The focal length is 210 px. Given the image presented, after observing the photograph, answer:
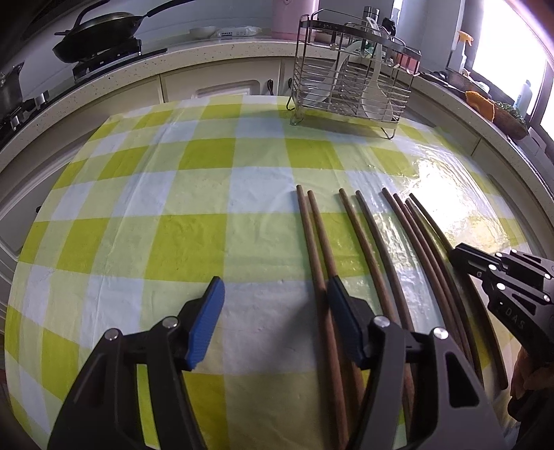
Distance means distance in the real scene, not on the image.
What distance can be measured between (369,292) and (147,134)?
0.32 metres

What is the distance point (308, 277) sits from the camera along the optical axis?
137mm

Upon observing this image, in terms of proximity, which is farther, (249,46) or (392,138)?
(249,46)

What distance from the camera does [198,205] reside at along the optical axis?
166 mm

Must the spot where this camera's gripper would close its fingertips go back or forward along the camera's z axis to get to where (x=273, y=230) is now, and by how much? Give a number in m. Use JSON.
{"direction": "forward", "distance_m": 0.026}

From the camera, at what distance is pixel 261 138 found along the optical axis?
0.764 feet

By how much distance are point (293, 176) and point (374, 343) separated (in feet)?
0.52

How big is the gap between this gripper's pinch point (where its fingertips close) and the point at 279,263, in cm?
1.6

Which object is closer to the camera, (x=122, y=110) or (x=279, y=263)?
(x=279, y=263)

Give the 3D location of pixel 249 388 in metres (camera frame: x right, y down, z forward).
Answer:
(-0.015, 0.088, 0.093)

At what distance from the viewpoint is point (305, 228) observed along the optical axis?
157 millimetres

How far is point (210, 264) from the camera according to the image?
0.447 feet

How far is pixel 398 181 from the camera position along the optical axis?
21.0 cm

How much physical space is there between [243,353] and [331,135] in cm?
25.6

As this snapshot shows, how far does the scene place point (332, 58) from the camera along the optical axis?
1.443 ft

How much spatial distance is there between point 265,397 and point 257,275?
0.254 ft

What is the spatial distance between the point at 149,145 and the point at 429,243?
0.33m

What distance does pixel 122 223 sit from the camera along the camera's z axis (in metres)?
0.15

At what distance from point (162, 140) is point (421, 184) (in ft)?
1.07

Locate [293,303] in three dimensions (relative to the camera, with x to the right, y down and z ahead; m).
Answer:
(0.011, 0.046, 0.125)

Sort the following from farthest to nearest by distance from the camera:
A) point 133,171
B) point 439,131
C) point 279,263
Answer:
point 439,131
point 133,171
point 279,263

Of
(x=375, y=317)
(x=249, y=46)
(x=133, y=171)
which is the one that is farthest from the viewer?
(x=249, y=46)

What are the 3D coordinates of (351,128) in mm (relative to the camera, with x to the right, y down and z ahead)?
(110, -145, 274)

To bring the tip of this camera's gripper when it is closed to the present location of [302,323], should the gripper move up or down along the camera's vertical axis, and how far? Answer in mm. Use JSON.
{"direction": "down", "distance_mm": 22}

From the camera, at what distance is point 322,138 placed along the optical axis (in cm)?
24.4

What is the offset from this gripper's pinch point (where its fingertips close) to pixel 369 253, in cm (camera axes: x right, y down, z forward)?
(6.9, -1.6, 1.4)

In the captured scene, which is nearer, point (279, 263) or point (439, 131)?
point (279, 263)
